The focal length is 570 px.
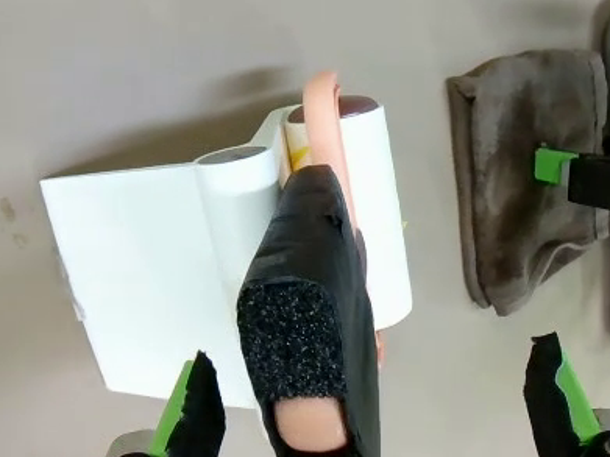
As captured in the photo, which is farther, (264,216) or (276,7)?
(276,7)

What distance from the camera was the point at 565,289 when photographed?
1.450 ft

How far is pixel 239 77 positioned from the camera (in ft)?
0.86

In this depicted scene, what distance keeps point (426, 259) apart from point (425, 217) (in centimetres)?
2.7

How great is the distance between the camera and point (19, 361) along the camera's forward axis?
229 mm

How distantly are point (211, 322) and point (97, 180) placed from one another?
0.07m

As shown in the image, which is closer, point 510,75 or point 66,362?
point 66,362

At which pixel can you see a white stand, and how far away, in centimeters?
(136, 267), 21.4 centimeters

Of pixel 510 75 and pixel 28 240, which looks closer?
pixel 28 240

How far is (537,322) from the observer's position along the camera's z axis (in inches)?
16.81

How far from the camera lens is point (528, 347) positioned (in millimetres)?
426

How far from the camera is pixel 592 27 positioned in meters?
0.41

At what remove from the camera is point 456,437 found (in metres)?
0.40

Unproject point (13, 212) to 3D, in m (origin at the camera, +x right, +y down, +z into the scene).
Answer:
(-0.123, -0.005, 0.219)

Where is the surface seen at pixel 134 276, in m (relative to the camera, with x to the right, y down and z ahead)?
(-0.067, 0.020, 0.216)

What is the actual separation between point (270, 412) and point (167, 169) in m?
0.10

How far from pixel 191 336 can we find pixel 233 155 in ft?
0.26

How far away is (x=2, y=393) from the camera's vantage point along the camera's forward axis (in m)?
0.23
